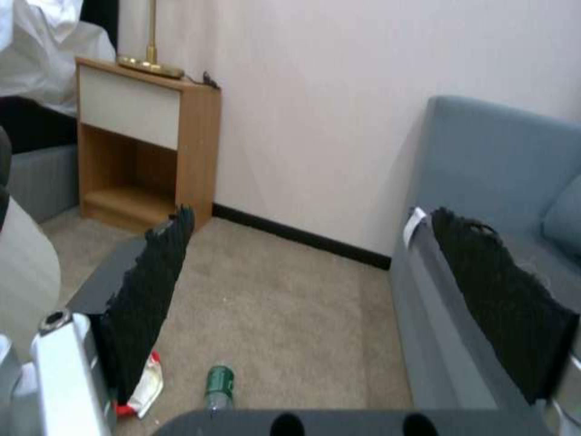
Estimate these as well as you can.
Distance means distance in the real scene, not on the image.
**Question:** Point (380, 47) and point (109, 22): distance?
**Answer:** about 112.1cm

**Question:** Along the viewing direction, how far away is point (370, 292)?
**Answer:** about 110.7cm

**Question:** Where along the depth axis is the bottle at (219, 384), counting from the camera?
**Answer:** about 58.5cm

